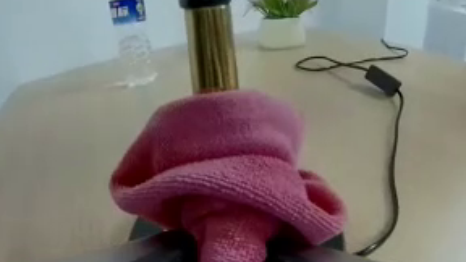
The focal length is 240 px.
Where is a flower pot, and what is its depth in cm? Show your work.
Position in the image: (283, 33)
Edge pixels: (259, 33), (305, 33)
Size in pixels = 305 - 259 = 46 px
True size ~ 12.1 cm
Distance from the camera = focal length * true size / size in pixels = 240 * 12.1 / 46 = 63.1 cm
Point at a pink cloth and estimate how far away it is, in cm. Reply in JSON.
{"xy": [212, 165], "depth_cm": 9.4}
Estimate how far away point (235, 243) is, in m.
0.084
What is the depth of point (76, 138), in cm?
29.9
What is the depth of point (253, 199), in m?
0.088
